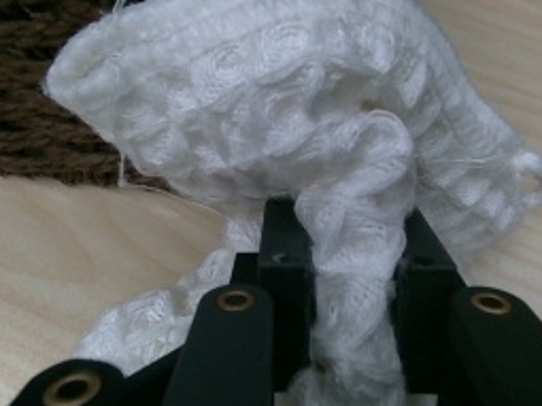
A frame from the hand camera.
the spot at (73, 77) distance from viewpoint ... 81 mm.
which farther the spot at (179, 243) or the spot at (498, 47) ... The spot at (498, 47).
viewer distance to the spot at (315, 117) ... 79 mm.
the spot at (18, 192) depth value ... 161 mm.
